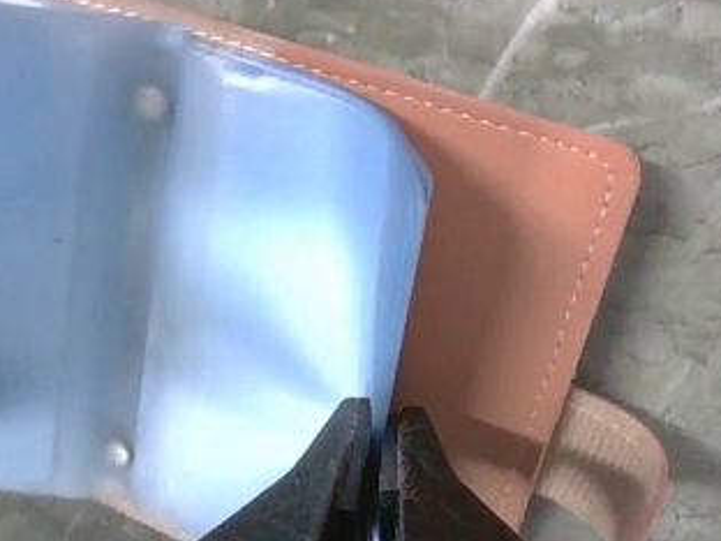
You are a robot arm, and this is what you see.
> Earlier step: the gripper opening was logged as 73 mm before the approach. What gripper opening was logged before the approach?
73 mm
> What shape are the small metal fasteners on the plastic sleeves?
Round
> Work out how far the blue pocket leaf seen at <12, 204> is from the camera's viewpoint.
approximately 6.2 in
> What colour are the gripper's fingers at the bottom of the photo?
The gripper's fingers are black.
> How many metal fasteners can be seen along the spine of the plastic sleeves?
There are two metal fasteners in view.
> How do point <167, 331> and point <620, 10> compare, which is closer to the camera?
point <620, 10>
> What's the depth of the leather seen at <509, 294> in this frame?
approximately 6.0 in
